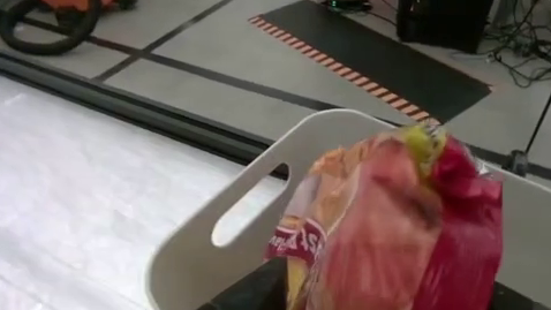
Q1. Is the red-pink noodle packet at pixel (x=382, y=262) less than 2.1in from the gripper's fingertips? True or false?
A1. true

